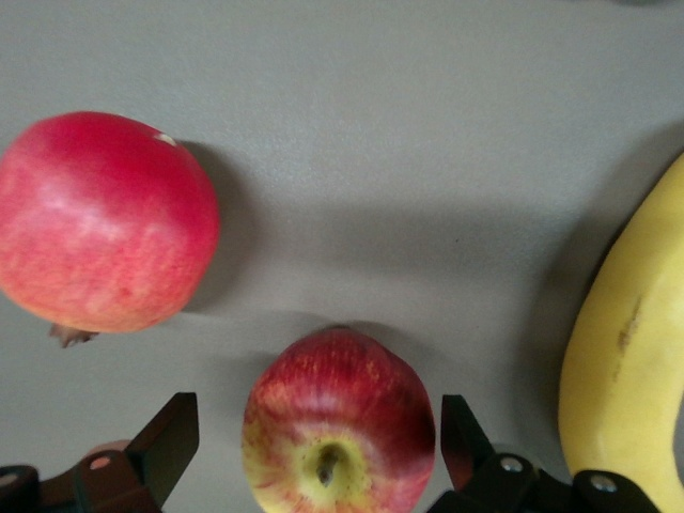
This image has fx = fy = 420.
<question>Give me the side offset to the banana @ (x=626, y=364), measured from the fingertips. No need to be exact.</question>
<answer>Right: 0.12 m.</answer>
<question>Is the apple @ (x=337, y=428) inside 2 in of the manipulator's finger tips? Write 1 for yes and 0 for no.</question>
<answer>1</answer>
